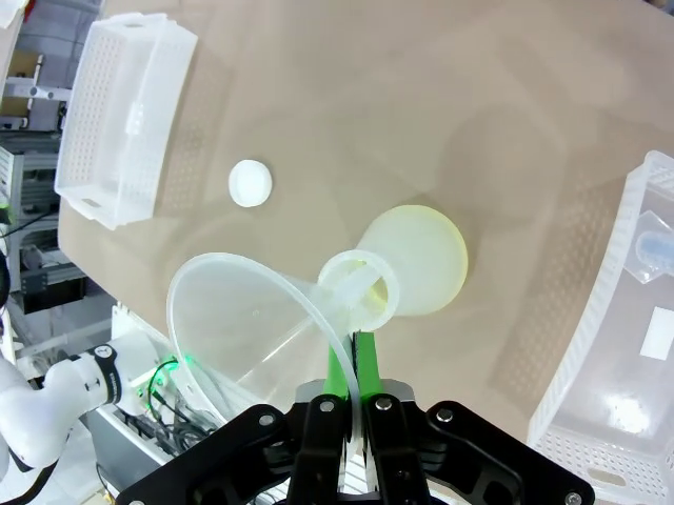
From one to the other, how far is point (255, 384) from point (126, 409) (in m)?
0.727

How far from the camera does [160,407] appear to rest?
2.369ft

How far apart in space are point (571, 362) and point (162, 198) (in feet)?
1.729

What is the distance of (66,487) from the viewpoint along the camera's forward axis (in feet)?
4.914

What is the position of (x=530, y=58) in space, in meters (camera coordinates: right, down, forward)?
(0.179, -0.186, 0.296)

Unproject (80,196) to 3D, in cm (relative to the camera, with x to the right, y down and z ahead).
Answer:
(-40.8, -9.3, 50.0)

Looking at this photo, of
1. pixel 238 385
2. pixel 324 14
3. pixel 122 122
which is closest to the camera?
pixel 238 385

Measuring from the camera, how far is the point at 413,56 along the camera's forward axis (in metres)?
0.340

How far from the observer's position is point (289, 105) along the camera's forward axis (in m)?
0.400

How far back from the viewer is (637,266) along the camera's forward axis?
0.279m

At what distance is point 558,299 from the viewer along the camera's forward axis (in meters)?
0.316

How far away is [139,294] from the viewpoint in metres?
0.543

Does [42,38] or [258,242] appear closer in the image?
[258,242]

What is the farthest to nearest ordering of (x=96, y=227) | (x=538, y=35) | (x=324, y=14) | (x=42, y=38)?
(x=42, y=38) → (x=96, y=227) → (x=324, y=14) → (x=538, y=35)

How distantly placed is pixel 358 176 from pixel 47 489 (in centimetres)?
239.5

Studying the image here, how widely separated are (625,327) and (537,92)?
23.9 cm

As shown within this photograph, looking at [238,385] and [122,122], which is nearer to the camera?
[238,385]

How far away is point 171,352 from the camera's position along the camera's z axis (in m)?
0.719

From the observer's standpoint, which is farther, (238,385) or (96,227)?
(96,227)

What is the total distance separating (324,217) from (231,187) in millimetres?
124

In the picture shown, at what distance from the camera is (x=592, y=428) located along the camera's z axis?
1.016 feet

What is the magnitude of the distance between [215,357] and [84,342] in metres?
2.616

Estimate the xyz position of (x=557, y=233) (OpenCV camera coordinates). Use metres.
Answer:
(0.199, -0.021, 0.310)
